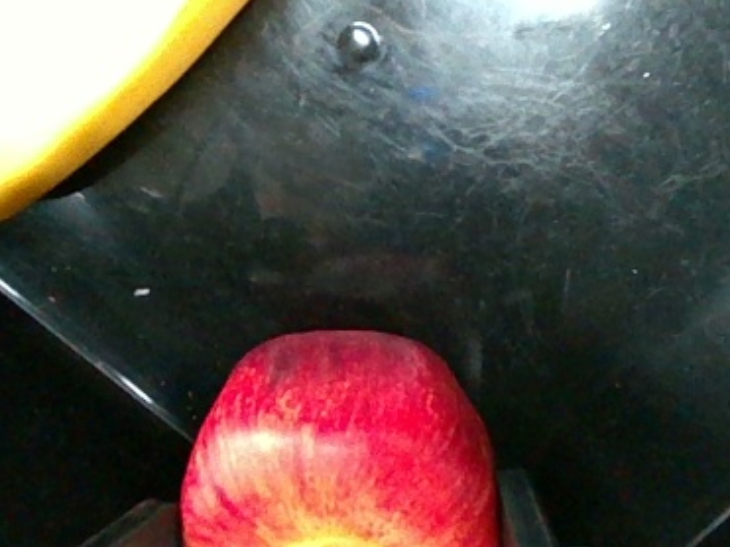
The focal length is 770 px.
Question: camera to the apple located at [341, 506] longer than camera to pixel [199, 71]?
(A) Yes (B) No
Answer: B

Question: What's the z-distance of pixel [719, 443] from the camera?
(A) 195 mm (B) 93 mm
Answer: A

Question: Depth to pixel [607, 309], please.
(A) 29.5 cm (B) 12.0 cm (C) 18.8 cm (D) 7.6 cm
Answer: C

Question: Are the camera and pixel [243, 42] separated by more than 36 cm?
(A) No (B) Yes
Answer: A

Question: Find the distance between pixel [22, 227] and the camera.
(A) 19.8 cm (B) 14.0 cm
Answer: A

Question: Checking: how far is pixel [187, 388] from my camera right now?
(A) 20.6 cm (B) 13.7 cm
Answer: A

